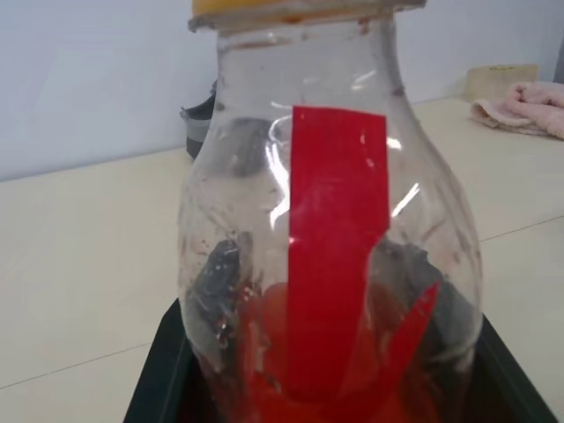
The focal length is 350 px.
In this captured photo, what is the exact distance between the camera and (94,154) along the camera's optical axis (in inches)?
19.30

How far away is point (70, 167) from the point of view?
1.597 ft

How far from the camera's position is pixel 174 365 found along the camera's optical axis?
6.1cm

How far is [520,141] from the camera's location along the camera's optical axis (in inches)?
16.65

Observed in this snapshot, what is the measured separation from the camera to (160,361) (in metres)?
0.062

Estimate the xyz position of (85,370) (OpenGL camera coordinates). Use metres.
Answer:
(-0.101, -0.081, -0.178)

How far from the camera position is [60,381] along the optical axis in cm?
17.4

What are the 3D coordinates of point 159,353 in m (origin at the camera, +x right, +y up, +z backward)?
(-0.022, -0.026, -0.064)

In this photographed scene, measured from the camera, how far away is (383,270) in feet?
0.252

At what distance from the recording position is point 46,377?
17.6 centimetres

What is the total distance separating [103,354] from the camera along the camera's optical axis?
18.6 cm
